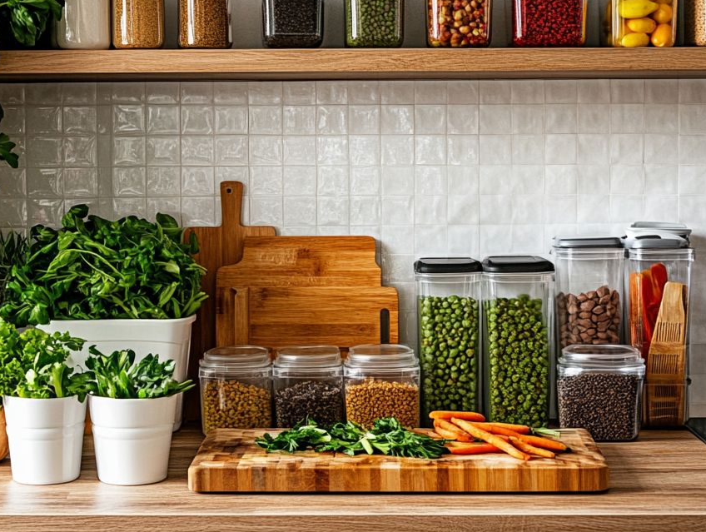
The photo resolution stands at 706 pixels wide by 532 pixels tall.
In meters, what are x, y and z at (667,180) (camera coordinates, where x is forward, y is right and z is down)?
(2.00, 0.68, -0.18)

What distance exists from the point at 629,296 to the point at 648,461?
37 cm

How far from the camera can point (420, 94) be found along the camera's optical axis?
200 cm

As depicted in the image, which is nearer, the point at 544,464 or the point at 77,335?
the point at 544,464

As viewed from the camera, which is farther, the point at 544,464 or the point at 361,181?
the point at 361,181

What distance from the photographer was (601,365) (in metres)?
1.75

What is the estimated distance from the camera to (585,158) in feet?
6.56

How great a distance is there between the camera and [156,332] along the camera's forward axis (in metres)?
1.79

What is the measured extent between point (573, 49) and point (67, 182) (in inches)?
42.9

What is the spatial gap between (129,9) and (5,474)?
2.84ft

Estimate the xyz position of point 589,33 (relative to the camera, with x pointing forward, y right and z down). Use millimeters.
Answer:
(1786, 455, -448)

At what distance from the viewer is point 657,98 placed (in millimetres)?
1984

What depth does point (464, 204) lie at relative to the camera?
2.02 metres

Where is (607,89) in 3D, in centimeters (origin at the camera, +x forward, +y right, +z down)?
(199, 54, -38)

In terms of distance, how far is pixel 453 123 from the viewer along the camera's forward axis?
200 centimetres

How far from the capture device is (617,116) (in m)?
1.99

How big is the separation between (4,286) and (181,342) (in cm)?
40

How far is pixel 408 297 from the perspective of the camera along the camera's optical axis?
2.04 metres

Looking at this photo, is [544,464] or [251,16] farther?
[251,16]

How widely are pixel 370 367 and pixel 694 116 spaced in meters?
0.89

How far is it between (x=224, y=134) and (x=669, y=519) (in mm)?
1189
